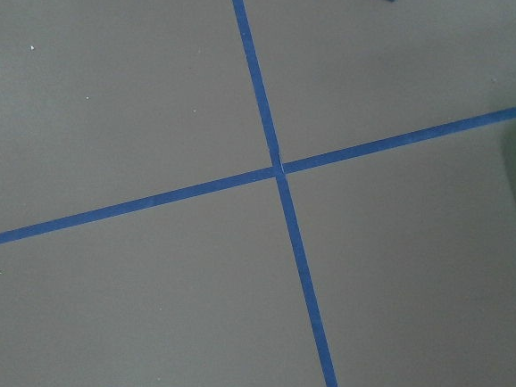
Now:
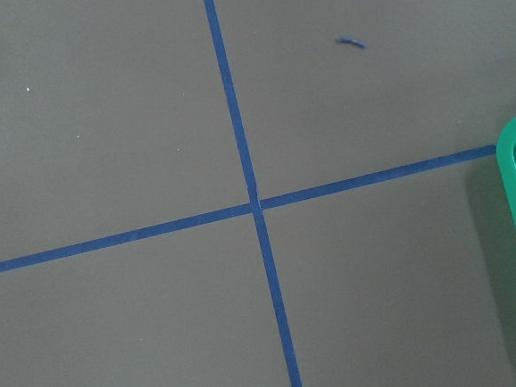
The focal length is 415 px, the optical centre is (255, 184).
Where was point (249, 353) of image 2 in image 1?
[273, 323]
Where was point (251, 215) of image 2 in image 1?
[274, 179]
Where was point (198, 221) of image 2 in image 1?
[218, 187]
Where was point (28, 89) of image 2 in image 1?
[32, 47]
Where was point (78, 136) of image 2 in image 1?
[87, 98]
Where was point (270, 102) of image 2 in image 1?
[293, 59]
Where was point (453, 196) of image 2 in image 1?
[487, 158]
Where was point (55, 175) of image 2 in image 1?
[65, 139]
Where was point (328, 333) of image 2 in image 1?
[356, 301]
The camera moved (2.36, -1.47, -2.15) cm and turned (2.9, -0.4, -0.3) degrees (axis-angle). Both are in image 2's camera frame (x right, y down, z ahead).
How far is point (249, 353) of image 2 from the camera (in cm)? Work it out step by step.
In image 1: (273, 323)
Lens distortion: small
Corrected for the turn = (273, 323) rotated by (-2.9, 0.4, 0.3) degrees = (275, 347)
Parallax in x = 275 - 249 = 26 px
Pixels from centre = 275 - 255 = 20 px
Depth = (focal length × move right - pixels from centre × move ahead) / parallax = (415 × 2.36 - 20 × (-2.15)) / 26 = (979.4 - (-43)) / 26 = 1022.4 / 26 = 39.3 cm
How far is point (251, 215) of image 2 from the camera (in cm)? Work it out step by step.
In image 1: (274, 179)
Lens distortion: small
Corrected for the turn = (274, 179) rotated by (-2.9, 0.4, 0.3) degrees = (277, 200)
Parallax in x = 277 - 251 = 26 px
Pixels from centre = 277 - 255 = 22 px
Depth = (focal length × move right - pixels from centre × move ahead) / parallax = (415 × 2.36 - 22 × (-2.15)) / 26 = (979.4 - (-47.3)) / 26 = 1026.7 / 26 = 39.5 cm
